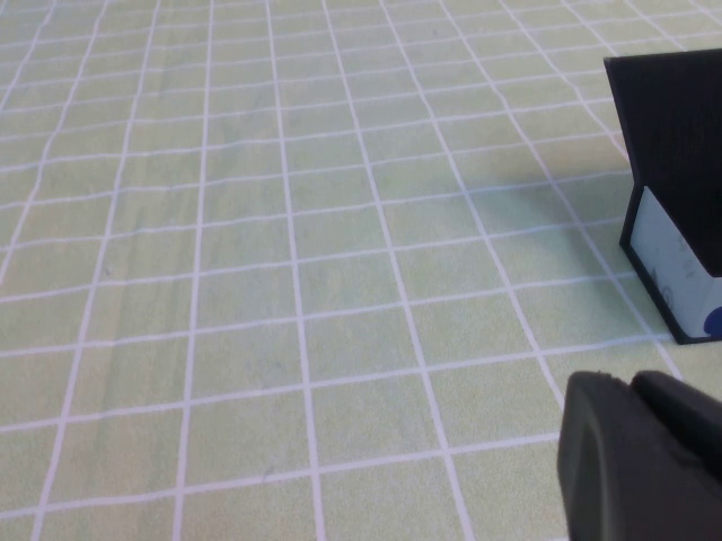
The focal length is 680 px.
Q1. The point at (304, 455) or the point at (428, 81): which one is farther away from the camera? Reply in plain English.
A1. The farther one is the point at (428, 81).

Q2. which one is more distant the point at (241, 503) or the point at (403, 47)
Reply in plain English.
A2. The point at (403, 47) is further away.

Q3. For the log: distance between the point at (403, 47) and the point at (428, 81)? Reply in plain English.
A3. Roughly 5.8 cm in a straight line.

